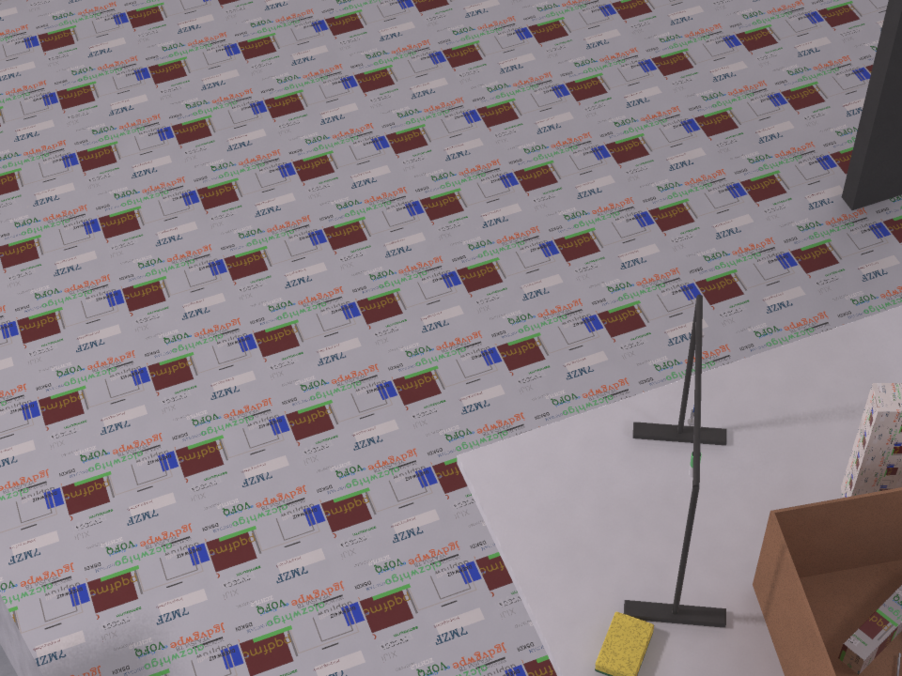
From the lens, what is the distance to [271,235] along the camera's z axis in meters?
4.158

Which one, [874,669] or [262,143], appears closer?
[874,669]

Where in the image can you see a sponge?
(624,646)

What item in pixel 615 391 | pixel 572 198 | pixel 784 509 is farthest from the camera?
pixel 572 198

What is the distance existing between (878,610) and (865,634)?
0.048 metres

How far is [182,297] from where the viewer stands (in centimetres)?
402.7

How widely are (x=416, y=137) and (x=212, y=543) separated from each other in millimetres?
1420

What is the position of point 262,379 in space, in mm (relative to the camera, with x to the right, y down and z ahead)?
(-475, 105, 3845)

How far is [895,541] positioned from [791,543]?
0.613 feet

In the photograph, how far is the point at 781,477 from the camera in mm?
2572

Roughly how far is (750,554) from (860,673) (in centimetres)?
25.8

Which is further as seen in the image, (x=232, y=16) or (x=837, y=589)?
(x=232, y=16)

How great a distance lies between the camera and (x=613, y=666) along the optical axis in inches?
91.95

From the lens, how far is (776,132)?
4.347 meters

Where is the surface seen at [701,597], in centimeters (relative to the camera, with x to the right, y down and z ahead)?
(40.0, 41.5, 243.3)

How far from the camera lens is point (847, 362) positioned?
2721 millimetres

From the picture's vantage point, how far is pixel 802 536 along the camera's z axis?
7.687ft

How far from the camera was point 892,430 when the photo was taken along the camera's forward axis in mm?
2334
